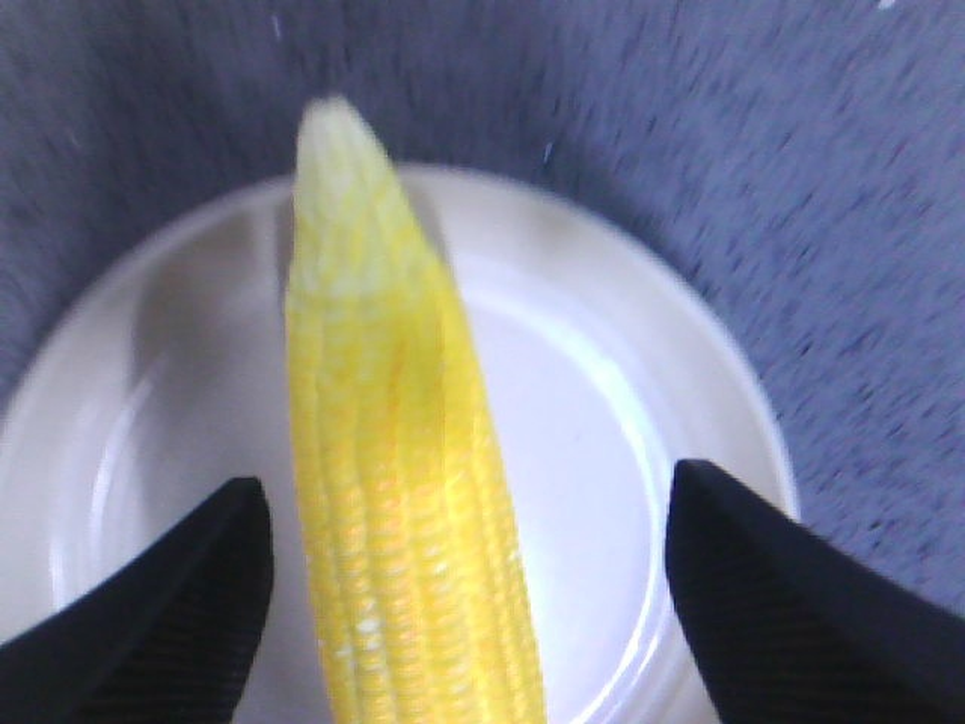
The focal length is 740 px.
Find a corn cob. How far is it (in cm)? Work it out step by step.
Position in the image: (419, 604)
Edge pixels: (293, 433), (486, 403)
Span in the image = sqrt((486 - 293)^2 + (433 - 403)^2) = 195 px
Physical span ≈ 3.9 cm
Depth = focal length * physical span / span in the image = 740 * 3.9 / 195 = 14.8 cm
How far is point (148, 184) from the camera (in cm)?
18.0
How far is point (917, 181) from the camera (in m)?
0.196
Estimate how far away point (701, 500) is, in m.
0.105
